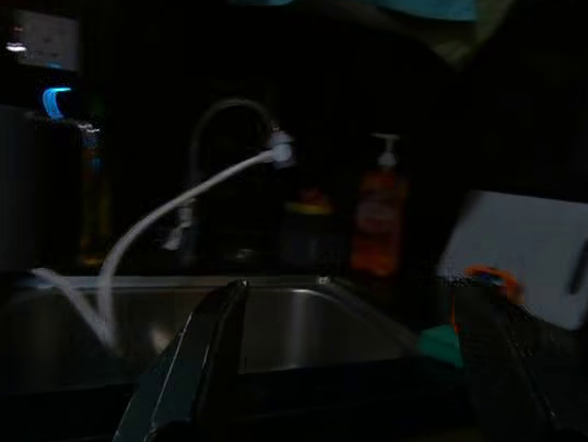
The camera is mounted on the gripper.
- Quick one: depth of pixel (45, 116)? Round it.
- Estimated at 65 centimeters.
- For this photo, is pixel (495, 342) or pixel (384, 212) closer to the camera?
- That would be pixel (495, 342).
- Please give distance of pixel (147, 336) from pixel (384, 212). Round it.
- 48 centimeters
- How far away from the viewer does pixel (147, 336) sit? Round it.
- Looks like 76 centimeters.
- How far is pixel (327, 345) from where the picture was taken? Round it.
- Depth: 78 centimeters.
